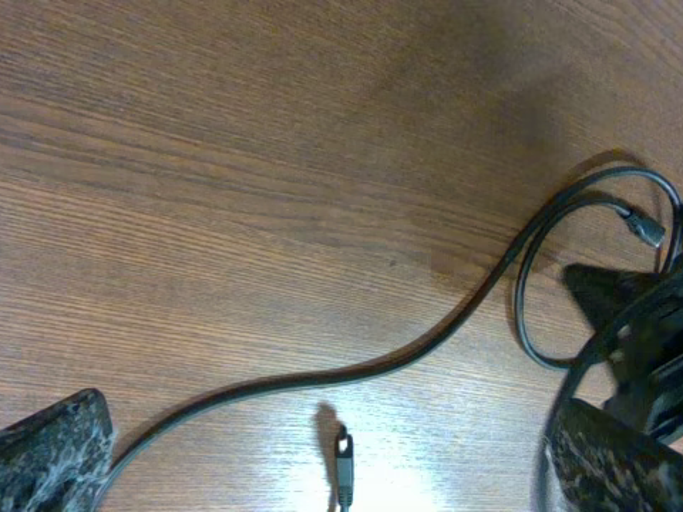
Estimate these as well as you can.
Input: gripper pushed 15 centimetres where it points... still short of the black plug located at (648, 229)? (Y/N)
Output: Y
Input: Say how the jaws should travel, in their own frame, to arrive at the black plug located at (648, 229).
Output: The TCP reaches the black plug located at (648, 229) after a tool-frame translation of 21.9 centimetres right, 5.4 centimetres down and 23.2 centimetres forward.
